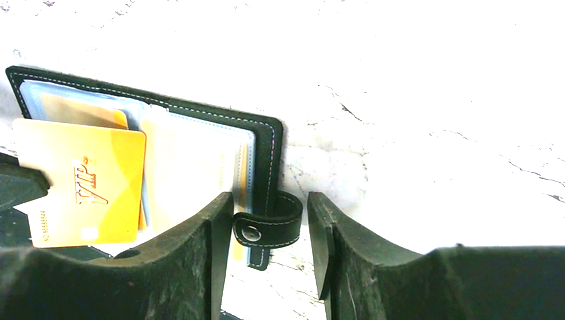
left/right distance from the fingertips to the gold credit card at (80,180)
4.0 inches to the left.

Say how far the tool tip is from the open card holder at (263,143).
Approx. 1.2 inches.

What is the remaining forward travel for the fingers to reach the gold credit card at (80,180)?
Approx. 0.4 inches.

